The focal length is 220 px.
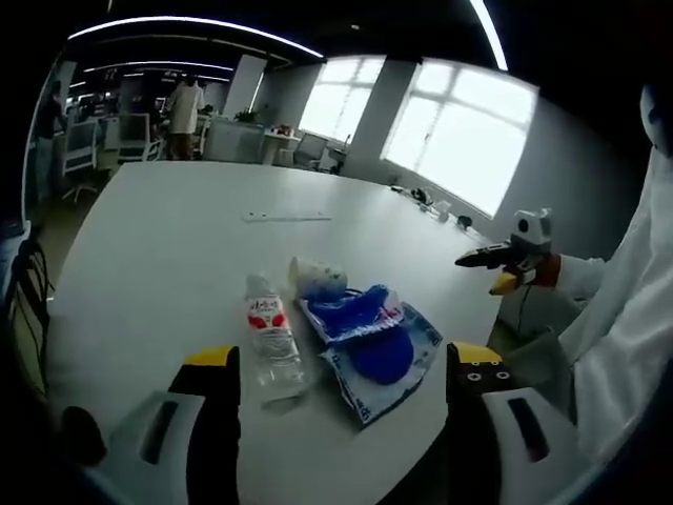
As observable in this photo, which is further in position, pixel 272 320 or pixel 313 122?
pixel 313 122

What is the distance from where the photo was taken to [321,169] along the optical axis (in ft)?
10.379

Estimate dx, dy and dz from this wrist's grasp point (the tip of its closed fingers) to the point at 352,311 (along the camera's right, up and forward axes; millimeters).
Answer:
(15, -35, 176)

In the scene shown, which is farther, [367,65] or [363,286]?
[367,65]

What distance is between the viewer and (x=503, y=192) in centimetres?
186.3

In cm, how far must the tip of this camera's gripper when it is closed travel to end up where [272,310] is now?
14.4

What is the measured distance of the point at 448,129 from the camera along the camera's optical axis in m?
2.192

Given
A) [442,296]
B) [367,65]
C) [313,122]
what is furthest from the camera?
[313,122]

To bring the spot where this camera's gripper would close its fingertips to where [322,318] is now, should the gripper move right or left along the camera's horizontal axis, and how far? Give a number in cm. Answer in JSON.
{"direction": "left", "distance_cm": 2.5}

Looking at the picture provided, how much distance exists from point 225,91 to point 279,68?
170.3 centimetres

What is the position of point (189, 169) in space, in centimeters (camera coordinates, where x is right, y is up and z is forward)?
(-60.5, 31.5, 67.8)

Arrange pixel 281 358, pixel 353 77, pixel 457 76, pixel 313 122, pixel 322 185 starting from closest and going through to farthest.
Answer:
pixel 281 358
pixel 322 185
pixel 457 76
pixel 353 77
pixel 313 122

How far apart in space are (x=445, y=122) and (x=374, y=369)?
2.864 m

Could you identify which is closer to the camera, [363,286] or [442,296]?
[363,286]

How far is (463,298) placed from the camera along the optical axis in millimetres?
553

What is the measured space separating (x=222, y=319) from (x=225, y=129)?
1.599 meters

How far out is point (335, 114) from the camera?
347.3 centimetres

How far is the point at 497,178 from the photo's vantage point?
188.2 cm

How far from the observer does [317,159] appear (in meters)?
3.019

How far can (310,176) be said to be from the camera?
3.696 ft

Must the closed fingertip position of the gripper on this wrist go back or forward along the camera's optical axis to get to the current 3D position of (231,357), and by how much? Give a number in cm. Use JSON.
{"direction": "back", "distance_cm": 3.5}

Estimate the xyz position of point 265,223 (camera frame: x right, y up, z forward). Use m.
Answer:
(-0.194, 0.066, 0.527)

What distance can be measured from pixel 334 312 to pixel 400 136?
300.1cm

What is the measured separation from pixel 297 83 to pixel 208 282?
5.618 m

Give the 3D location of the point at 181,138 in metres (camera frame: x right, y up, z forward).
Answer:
(-1.890, 1.302, 1.822)

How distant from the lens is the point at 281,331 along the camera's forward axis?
223mm

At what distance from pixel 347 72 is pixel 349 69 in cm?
6.1
